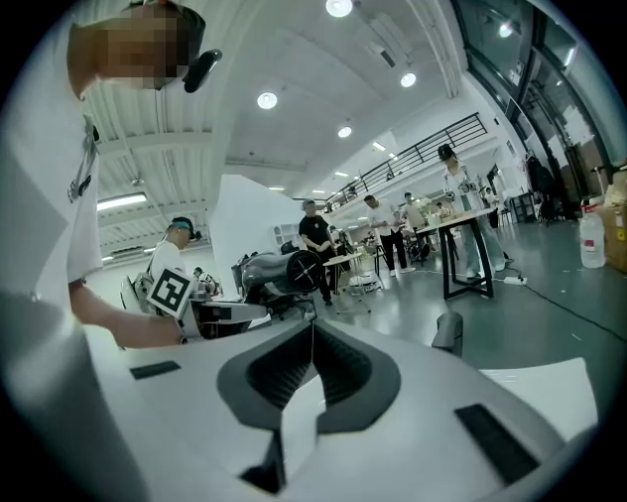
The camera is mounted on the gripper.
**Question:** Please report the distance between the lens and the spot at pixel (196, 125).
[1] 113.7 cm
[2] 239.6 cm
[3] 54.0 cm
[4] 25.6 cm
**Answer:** [1]

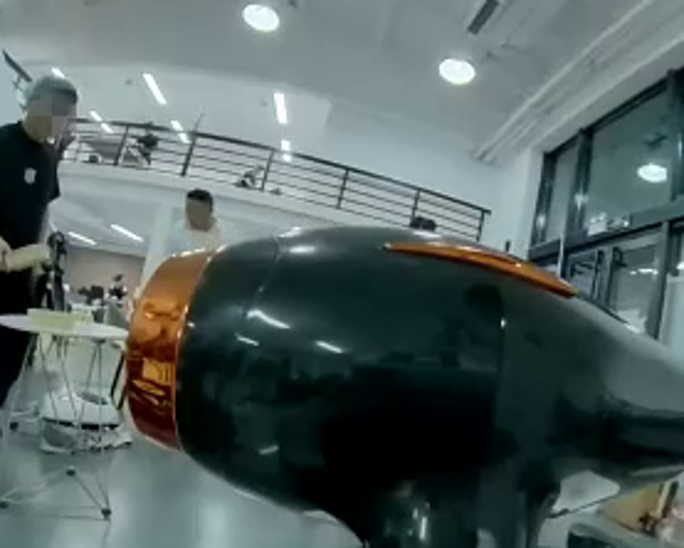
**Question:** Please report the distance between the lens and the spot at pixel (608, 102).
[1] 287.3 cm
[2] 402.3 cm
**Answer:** [2]

